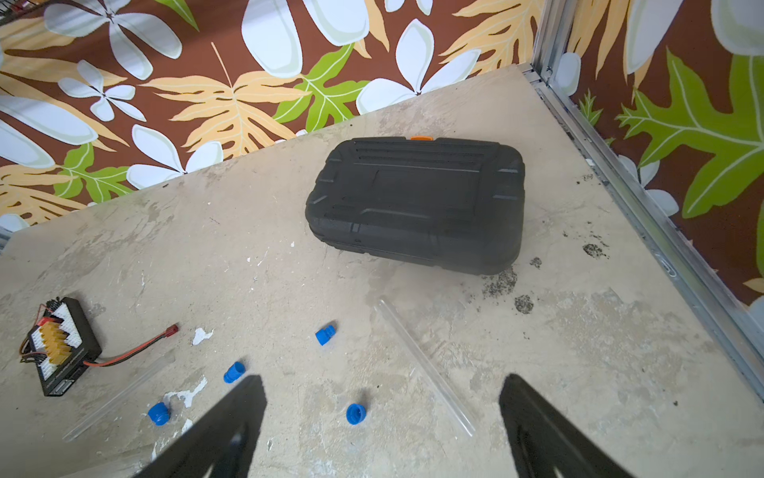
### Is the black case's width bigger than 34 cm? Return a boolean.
False

